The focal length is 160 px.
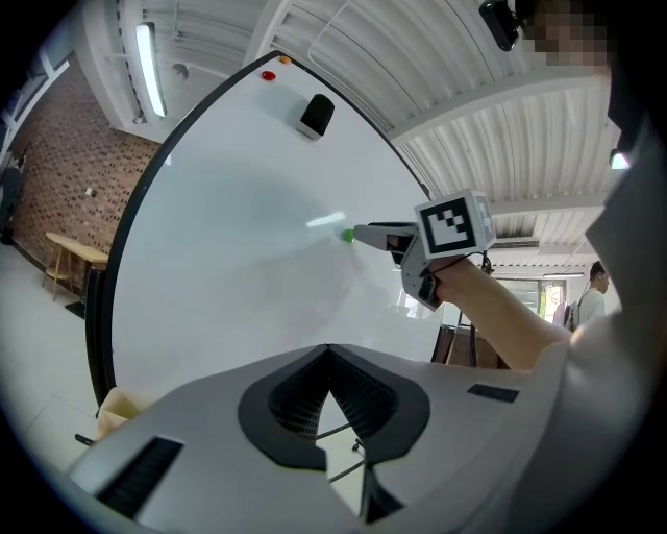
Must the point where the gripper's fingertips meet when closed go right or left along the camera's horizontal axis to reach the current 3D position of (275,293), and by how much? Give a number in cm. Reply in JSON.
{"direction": "left", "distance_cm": 9.6}

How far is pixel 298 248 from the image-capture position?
258 millimetres

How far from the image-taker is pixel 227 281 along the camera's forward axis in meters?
0.192

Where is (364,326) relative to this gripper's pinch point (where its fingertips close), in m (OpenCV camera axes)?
(0.069, 0.098, 0.252)

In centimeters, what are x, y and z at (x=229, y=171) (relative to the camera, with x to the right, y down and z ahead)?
(-14.9, -13.5, 18.5)

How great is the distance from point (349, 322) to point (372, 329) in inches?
3.62

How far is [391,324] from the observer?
0.439 meters

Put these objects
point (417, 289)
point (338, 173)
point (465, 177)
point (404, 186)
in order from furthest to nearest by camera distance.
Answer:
point (465, 177) > point (404, 186) > point (338, 173) > point (417, 289)

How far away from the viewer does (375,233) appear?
0.239 m

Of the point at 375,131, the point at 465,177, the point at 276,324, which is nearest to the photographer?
the point at 276,324

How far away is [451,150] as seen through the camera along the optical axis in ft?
4.306

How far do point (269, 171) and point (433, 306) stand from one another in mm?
327

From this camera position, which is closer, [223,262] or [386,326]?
[223,262]

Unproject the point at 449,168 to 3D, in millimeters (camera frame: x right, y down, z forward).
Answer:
(1499, -1234, 1554)

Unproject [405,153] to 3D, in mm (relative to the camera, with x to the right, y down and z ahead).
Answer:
(902, -1365, 1599)

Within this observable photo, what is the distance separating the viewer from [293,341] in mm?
252

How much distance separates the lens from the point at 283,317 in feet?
0.797

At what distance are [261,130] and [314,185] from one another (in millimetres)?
136

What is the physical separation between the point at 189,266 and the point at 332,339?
0.279m

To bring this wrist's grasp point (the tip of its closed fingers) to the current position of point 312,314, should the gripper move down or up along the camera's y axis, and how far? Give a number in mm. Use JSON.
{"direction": "down", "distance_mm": 37}

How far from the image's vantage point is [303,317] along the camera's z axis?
0.265 m

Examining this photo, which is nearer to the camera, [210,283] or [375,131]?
[210,283]

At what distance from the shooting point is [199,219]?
0.167m

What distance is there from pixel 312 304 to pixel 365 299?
14.4 centimetres

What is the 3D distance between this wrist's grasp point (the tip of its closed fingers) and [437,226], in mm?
148

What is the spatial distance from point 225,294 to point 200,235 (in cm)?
8.7

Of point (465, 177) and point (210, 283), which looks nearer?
point (210, 283)
